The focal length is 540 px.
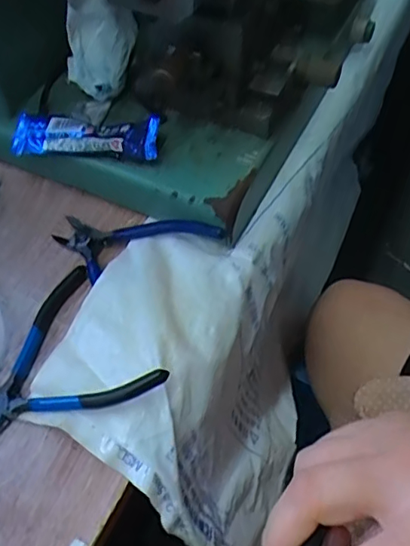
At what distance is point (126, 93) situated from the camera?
0.420 meters

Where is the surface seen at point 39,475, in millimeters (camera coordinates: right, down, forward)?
(-95, 116, 312)

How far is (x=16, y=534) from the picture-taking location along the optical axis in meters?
0.297

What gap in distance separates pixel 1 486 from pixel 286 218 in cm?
26.3

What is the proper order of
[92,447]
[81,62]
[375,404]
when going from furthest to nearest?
[375,404]
[81,62]
[92,447]

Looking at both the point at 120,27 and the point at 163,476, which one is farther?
the point at 120,27

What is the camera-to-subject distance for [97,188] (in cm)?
41.4

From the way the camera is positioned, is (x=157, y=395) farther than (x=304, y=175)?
No

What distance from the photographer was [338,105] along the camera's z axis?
475 mm

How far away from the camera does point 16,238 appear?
40.9cm

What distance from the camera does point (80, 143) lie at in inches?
15.10

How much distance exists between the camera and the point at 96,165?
39.3 centimetres

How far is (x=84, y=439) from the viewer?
0.306 metres

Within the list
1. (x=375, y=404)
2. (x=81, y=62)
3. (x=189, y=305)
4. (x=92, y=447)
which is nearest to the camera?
(x=92, y=447)

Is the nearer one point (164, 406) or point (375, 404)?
point (164, 406)

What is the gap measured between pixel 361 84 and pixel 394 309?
9.25 inches

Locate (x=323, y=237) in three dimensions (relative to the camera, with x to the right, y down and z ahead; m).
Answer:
(0.165, -0.049, 0.750)

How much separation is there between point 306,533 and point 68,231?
280 mm

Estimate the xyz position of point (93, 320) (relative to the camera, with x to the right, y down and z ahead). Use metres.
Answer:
(-0.072, 0.031, 0.352)

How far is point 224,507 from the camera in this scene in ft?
1.411

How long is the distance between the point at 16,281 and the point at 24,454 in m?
0.125

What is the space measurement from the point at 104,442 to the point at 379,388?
299mm

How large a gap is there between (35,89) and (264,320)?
0.281m
